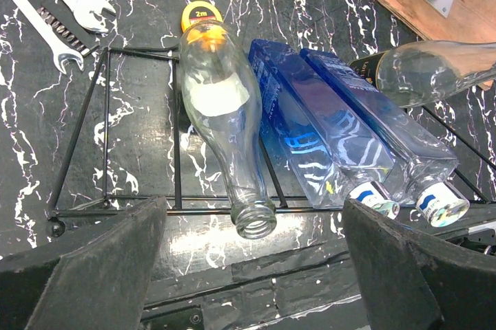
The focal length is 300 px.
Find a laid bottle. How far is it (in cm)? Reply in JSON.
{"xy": [339, 157], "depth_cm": 22.9}
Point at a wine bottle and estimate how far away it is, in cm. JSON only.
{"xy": [426, 70], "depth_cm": 33.9}
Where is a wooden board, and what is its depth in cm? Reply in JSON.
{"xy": [477, 23], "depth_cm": 61.4}
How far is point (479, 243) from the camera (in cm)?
55.0
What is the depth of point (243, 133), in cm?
25.4
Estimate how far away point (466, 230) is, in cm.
59.8
